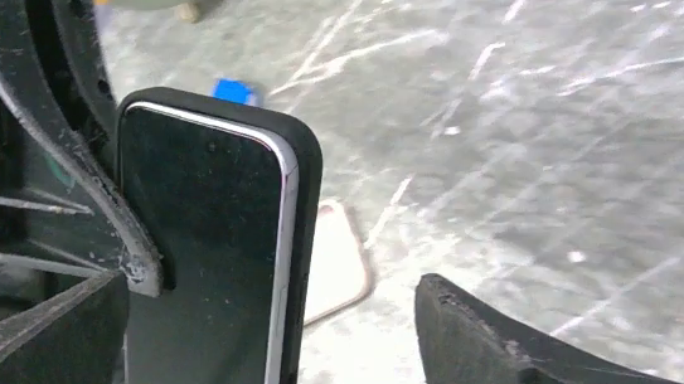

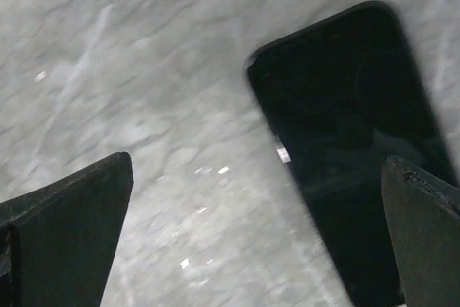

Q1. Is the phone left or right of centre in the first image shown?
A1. left

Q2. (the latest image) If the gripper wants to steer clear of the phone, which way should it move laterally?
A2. left

